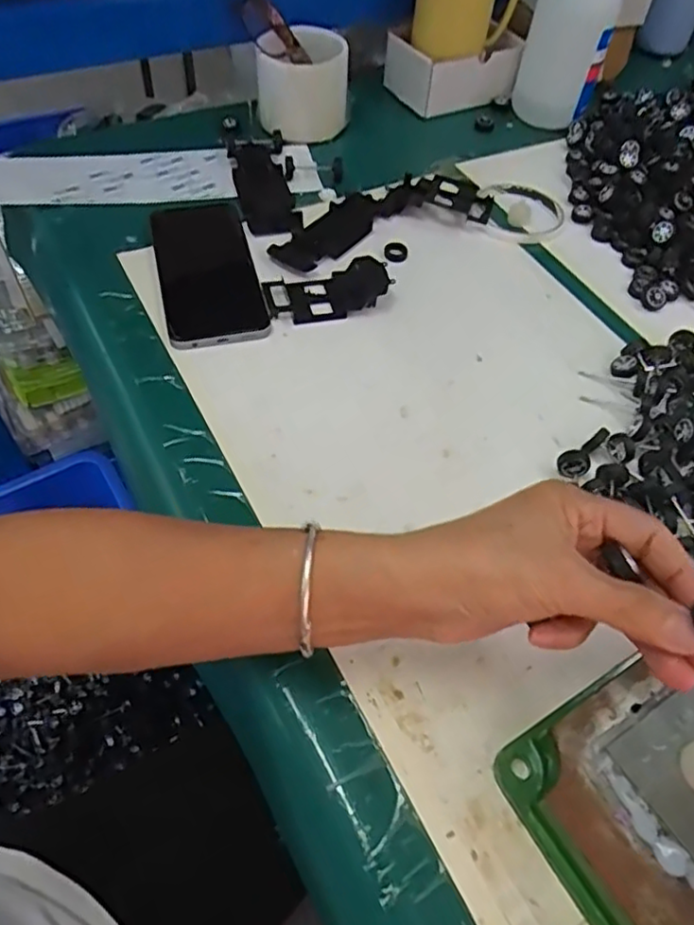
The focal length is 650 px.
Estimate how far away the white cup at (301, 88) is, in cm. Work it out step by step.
Edges: (301, 25), (301, 143)
Physical size parallel to the image plane ~ 11.3 cm
Size in the image = 143 - 25 = 118 px
Distance from the camera = focal length * physical size / size in the image = 650 * 11.3 / 118 = 62.2 cm
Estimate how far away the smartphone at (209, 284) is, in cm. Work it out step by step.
Edges: (196, 205), (219, 343)
Physical size parallel to the image plane ~ 11.1 cm
Size in the image = sqrt((219 - 196)**2 + (343 - 205)**2) = 140 px
Distance from the camera = focal length * physical size / size in the image = 650 * 11.1 / 140 = 51.5 cm
